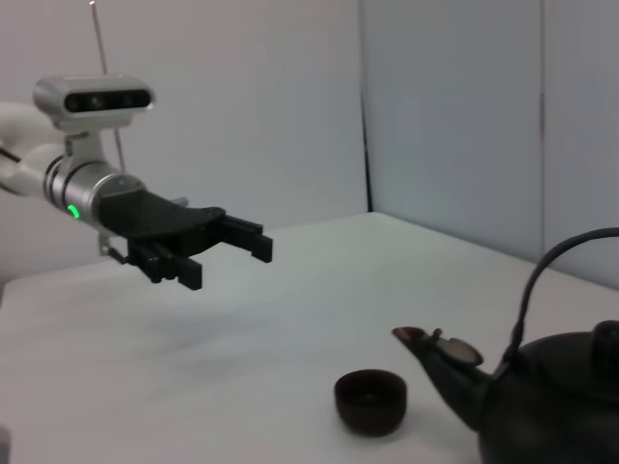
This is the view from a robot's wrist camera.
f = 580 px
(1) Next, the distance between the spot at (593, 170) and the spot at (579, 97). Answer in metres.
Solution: Approximately 0.079 m
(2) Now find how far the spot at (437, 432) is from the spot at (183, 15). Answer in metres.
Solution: Approximately 0.685 m
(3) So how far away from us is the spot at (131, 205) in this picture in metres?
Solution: Approximately 0.485 m
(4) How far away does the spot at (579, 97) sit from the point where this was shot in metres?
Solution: Approximately 0.626 m
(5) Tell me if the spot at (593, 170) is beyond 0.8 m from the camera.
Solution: No
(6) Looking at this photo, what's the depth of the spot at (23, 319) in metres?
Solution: Approximately 0.672 m
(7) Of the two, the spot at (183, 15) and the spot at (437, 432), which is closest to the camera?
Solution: The spot at (437, 432)
